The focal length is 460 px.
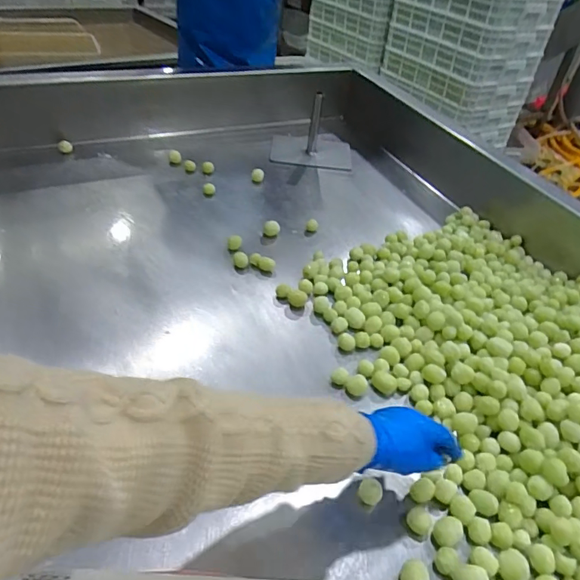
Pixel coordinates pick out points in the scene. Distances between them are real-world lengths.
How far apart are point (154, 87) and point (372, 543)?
1.131 m

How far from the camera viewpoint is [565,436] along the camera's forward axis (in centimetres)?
60.3

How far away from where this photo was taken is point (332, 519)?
54.9 centimetres

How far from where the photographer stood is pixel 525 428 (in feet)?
2.016

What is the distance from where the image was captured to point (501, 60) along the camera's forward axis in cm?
168.7

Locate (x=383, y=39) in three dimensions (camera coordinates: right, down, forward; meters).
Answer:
(0.478, -1.272, 2.251)

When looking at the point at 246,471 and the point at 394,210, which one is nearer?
the point at 246,471

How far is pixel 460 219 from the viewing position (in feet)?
3.283

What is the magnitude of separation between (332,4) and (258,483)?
8.324 feet

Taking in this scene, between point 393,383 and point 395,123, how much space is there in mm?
917

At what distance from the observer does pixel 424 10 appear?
1942 mm

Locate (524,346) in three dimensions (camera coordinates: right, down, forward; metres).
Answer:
(0.368, 0.088, 0.699)

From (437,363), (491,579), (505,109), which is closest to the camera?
(491,579)

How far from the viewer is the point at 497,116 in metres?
1.892

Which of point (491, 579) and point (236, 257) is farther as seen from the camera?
point (236, 257)

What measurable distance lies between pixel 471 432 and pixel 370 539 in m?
0.196

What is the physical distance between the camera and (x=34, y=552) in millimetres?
214

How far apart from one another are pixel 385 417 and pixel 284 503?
0.165 meters

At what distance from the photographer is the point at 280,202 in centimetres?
103.3

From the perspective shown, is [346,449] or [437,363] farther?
[437,363]

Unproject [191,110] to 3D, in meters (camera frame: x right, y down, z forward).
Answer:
(-0.264, -0.487, 1.230)

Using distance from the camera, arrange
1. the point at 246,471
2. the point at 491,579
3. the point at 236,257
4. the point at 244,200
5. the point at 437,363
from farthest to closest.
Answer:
the point at 244,200, the point at 236,257, the point at 437,363, the point at 491,579, the point at 246,471

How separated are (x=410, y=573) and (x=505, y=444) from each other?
0.733ft
